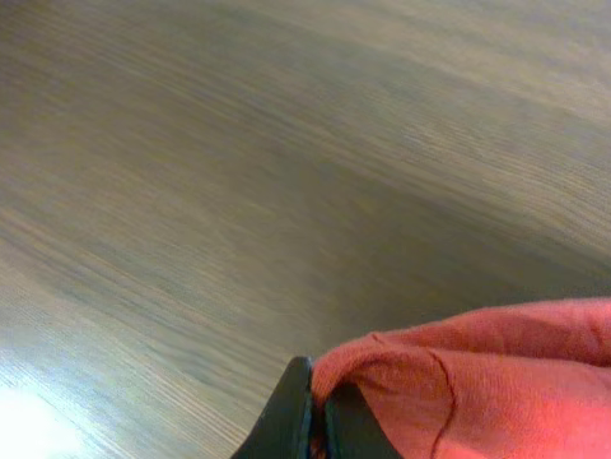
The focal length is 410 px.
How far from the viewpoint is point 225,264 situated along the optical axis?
0.286 meters

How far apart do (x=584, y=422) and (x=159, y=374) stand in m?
0.244

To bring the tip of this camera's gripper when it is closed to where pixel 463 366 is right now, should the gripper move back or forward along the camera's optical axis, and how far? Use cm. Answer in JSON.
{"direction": "forward", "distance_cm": 12.0}

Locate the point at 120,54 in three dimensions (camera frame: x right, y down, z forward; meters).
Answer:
(-0.168, -0.160, 0.378)

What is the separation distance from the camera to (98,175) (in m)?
0.331

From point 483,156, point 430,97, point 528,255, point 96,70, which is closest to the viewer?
point 528,255

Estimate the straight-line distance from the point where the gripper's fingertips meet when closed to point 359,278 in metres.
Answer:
0.176

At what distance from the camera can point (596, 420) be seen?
207 mm

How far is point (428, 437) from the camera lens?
0.210 m

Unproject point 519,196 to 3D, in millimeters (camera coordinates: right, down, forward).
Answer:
(143, -22, 270)

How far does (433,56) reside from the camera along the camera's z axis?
32.3 cm

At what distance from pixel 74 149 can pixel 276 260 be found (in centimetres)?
20.3

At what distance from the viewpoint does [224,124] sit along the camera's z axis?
13.00 inches

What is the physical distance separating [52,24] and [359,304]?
403 millimetres

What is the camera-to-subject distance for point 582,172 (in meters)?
0.269

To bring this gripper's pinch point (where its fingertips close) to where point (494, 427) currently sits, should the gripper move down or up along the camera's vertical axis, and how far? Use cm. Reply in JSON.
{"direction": "down", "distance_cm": 6.7}

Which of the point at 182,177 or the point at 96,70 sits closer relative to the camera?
the point at 182,177

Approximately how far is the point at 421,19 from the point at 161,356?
1.069 feet

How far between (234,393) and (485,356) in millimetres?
148

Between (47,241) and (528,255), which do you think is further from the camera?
(47,241)

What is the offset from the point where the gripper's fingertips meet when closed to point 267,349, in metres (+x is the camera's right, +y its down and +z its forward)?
(-0.026, 0.041, 0.165)

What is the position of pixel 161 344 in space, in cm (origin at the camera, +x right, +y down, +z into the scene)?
(-9.4, 7.5, 27.2)

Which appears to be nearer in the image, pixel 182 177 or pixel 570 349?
pixel 570 349

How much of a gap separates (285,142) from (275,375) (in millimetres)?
167

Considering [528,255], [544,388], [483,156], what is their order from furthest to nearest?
[483,156] > [528,255] > [544,388]

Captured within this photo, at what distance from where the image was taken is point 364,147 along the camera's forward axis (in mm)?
303

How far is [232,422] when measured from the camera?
248 mm
